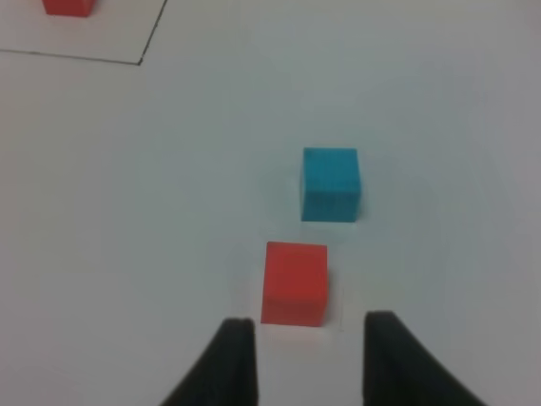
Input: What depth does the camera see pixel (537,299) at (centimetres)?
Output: Roughly 41.0 centimetres from the viewpoint.
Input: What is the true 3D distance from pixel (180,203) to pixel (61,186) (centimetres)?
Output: The distance is about 9.0 centimetres.
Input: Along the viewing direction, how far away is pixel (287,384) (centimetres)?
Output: Around 36.1 centimetres.
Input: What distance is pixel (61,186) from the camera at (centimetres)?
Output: Roughly 44.3 centimetres from the viewpoint.
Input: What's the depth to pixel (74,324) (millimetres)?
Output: Looks like 377 millimetres.
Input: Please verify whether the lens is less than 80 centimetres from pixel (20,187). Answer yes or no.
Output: Yes
